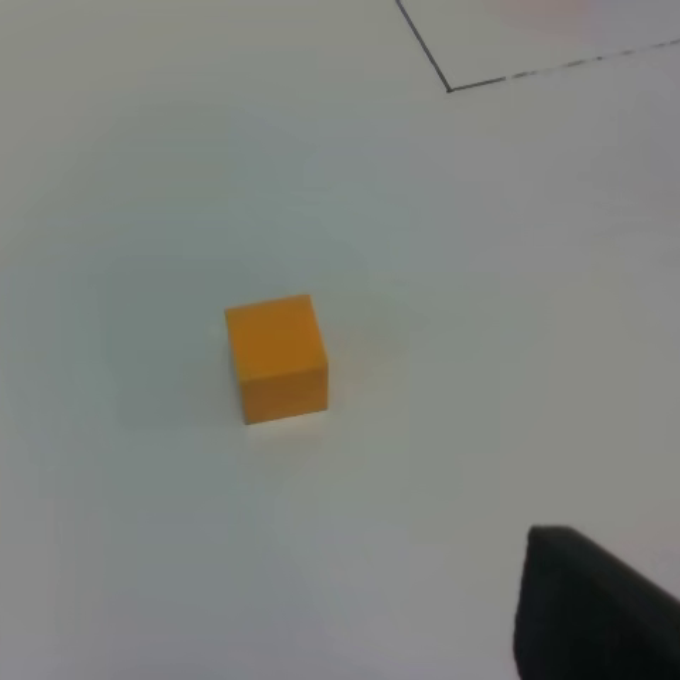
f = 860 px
- Say the depth of the orange block. Round it.
- It's 36cm away.
- In which lateral direction, left or right, does the orange block sit relative to the gripper?
- Hmm, right.
